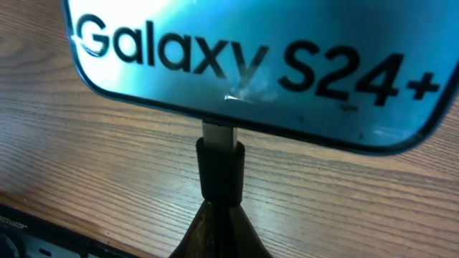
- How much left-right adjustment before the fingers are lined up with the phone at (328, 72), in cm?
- Right by 1.9 cm.
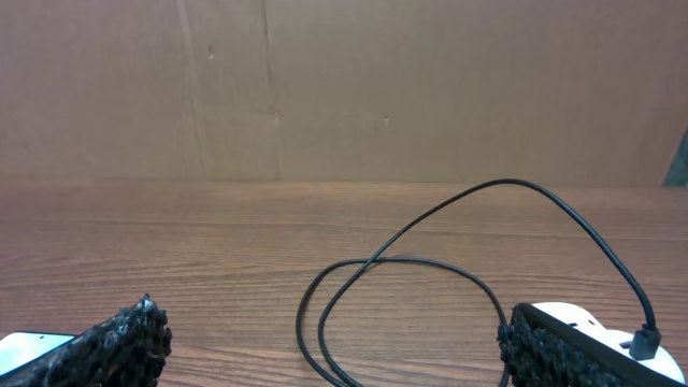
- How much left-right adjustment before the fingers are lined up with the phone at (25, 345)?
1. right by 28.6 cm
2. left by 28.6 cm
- 2. left by 28.6 cm
